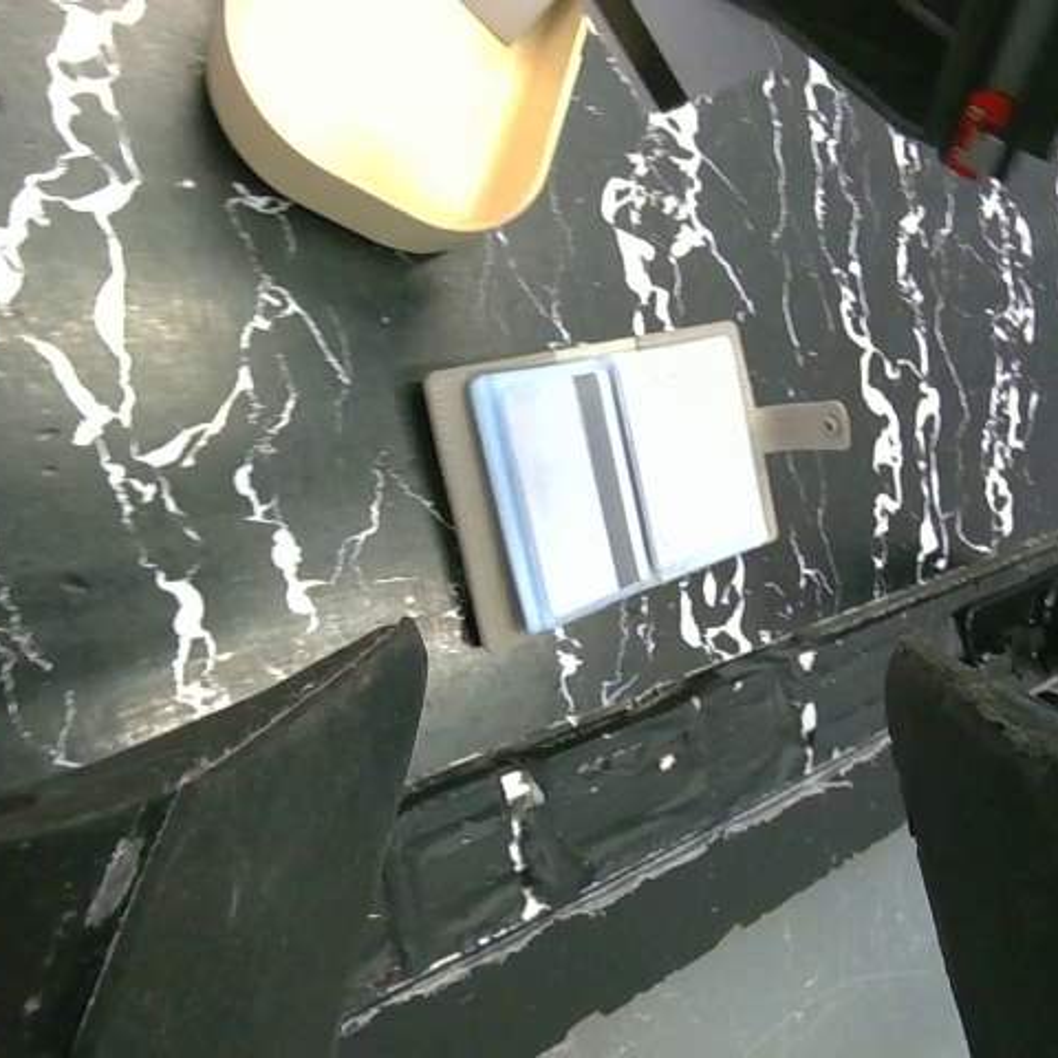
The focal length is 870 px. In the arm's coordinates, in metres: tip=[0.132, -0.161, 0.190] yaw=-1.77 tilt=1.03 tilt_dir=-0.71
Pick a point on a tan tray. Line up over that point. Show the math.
Tan tray: pixel (391, 115)
Going straight down, the gripper lands at: (322, 580)
Error right in the image ≈ 0.020 m
Error up in the image ≈ 0.159 m
Image right, in the arm's axes = (cos(yaw), sin(yaw)) = (cos(-1.77), sin(-1.77)) = (-0.198, -0.980)
Image up, in the arm's axes = (-sin(yaw), cos(yaw)) = (0.980, -0.198)
Move = error right * image right + error up * image up = 0.020 * (-0.198, -0.980) + 0.159 * (0.980, -0.198) = (0.152, -0.051) m
New position = tip + move = (0.132, -0.161) + (0.152, -0.051) = (0.284, -0.212) m
Distance to move = sqrt(0.152^2 + (-0.051)^2) = 0.160 m
Lined up to begin with (within 0.02 m)? 0.160 >= 0.02, so no
